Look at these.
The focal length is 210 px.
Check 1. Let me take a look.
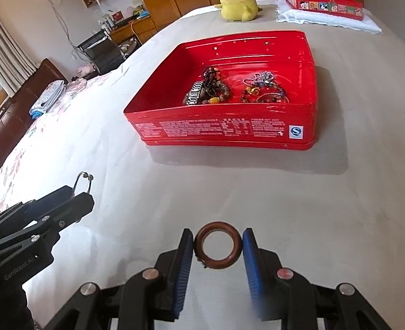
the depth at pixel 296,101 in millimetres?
275
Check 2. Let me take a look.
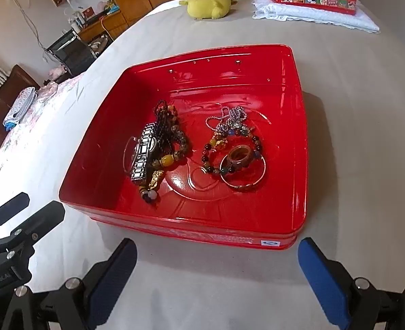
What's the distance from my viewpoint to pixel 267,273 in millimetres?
161
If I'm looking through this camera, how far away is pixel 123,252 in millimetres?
94
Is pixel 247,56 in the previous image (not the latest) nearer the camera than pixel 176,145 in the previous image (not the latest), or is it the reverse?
pixel 176,145 in the previous image (not the latest)
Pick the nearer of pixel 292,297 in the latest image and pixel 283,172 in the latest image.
pixel 292,297 in the latest image
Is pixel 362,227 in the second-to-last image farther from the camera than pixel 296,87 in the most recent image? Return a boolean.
false
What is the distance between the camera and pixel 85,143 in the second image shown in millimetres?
238
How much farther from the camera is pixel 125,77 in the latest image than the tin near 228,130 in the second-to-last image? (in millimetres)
58
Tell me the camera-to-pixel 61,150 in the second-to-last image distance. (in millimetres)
450
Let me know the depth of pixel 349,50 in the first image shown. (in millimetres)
334
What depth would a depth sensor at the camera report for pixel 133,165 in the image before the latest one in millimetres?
306
